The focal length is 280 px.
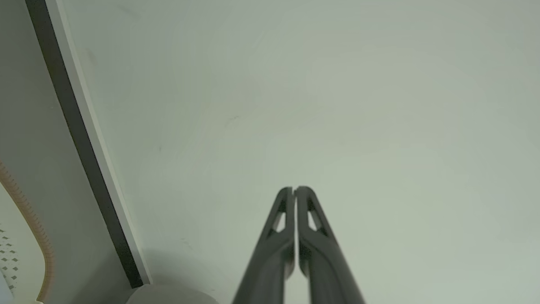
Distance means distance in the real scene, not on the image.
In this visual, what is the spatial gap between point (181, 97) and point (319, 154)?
1.051ft

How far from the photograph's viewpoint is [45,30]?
555mm

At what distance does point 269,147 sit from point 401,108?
0.29 m

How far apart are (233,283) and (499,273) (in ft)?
2.56

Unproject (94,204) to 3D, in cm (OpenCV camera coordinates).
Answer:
(-44.6, 13.4, 71.4)

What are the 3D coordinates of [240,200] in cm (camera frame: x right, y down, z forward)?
(-7.4, 12.3, 69.2)

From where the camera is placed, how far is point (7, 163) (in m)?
0.50

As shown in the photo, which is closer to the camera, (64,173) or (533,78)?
(533,78)

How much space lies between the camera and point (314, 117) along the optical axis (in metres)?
0.59

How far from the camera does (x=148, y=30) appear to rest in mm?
546

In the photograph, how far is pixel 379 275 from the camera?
0.76 m

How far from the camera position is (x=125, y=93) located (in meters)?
0.60

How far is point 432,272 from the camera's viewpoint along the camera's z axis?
0.73m

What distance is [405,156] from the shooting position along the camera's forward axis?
1.981ft

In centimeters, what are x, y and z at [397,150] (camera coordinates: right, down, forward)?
(28.6, -0.4, 60.0)

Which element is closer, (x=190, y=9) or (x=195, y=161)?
(x=190, y=9)

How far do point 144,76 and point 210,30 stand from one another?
168 millimetres

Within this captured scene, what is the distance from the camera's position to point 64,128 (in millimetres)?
627

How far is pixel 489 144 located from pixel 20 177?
947mm

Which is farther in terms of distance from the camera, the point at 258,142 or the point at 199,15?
the point at 258,142

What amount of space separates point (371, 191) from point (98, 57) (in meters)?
0.66
